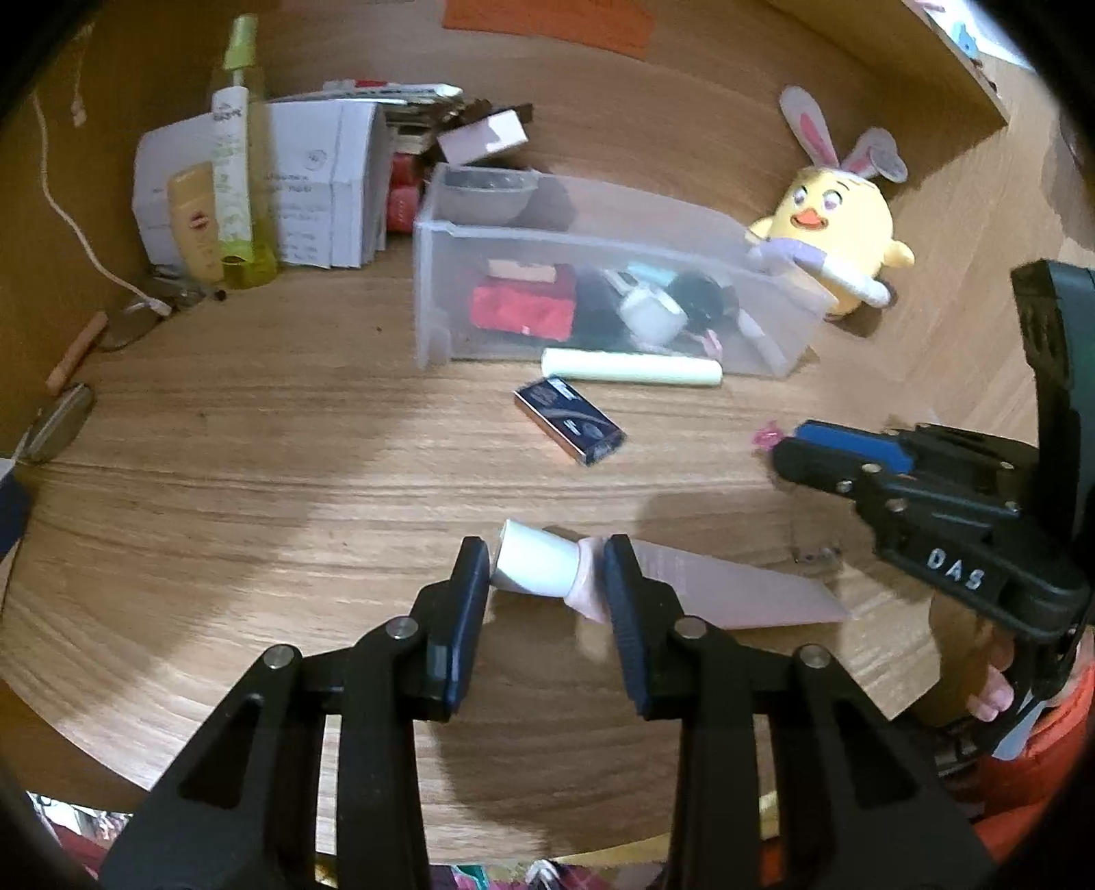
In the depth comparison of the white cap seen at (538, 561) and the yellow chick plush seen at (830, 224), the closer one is the white cap.
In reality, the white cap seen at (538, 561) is 2cm wide.
